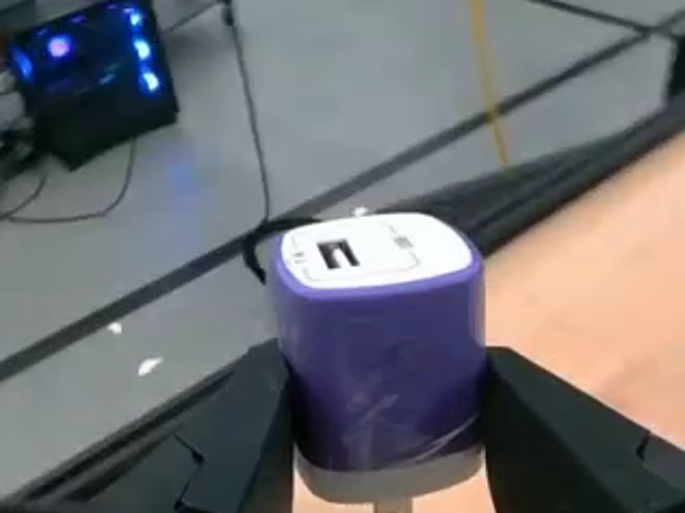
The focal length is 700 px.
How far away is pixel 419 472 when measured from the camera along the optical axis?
10.0 cm

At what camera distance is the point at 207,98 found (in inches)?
100.47

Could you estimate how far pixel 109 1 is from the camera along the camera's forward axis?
2.164m

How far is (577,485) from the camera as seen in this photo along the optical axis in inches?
2.85

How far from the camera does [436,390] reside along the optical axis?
0.317 feet

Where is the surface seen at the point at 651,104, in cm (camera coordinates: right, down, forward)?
(95.1, -46.9, 218.8)

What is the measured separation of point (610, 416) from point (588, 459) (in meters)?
0.012

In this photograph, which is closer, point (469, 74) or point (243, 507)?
point (243, 507)

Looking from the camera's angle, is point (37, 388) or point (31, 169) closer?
point (37, 388)

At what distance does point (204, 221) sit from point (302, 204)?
0.279 metres

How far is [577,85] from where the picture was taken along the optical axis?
234.0 centimetres

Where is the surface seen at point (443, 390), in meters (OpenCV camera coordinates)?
(0.014, 0.018, 0.097)

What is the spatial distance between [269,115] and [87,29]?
643 mm

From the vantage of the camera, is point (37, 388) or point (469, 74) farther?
point (469, 74)

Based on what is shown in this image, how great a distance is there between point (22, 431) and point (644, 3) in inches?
104.89

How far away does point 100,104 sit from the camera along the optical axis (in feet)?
7.448

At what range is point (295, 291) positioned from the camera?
92 millimetres
